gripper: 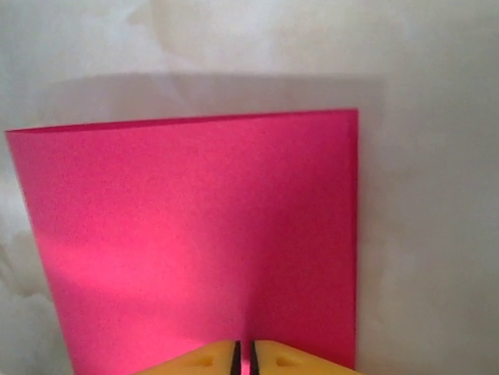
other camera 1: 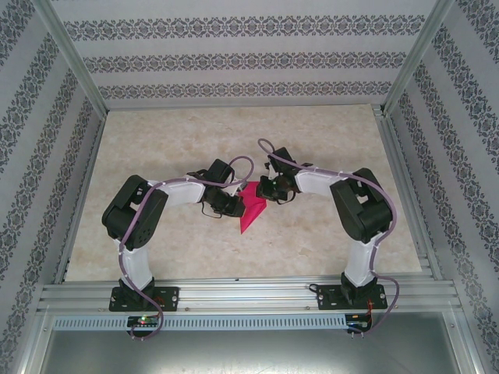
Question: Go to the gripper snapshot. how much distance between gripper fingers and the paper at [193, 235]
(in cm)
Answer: 3.1 centimeters.

